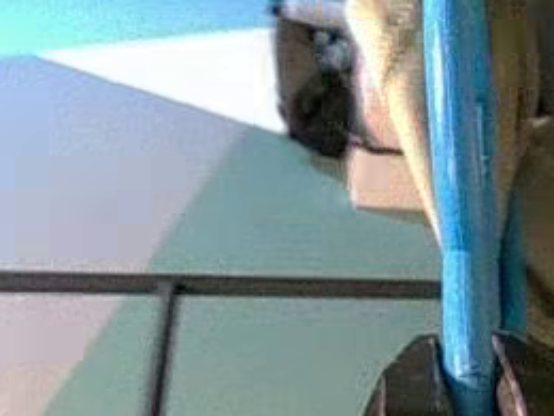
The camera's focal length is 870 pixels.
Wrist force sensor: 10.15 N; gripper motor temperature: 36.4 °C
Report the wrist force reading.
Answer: 10.15 N
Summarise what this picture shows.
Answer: A blurry close view shows a glossy blue rod-like object upright near dark gripper tips, with tan and dark shapes behind it and a surface of pale and greenish patches crossed by dark bars.
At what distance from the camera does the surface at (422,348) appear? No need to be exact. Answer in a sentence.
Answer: The camera is separated from the surface at (422,348) by 4 in.
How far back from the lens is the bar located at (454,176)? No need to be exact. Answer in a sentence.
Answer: Seen from the camera, the bar located at (454,176) lies at a depth of 4 in.
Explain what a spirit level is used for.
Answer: A spirit level is used to check whether a surface is perfectly horizontal or vertical.
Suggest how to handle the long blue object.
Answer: Grip it gently but firmly, avoiding slipping
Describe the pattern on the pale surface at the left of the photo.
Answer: Large plain patches of different colours
